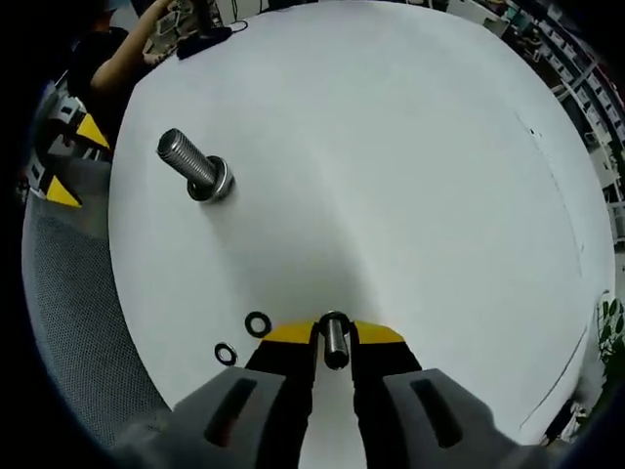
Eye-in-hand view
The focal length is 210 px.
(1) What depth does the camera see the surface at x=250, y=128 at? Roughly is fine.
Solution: About 16 cm from the camera.
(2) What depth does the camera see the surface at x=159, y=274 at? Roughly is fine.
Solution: About 13 cm from the camera.
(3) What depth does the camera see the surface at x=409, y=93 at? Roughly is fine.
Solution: About 16 cm from the camera.
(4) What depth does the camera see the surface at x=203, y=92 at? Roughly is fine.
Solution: About 17 cm from the camera.
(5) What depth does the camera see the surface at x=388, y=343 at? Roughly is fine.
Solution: About 8 cm from the camera.
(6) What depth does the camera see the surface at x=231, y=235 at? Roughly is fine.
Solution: About 14 cm from the camera.
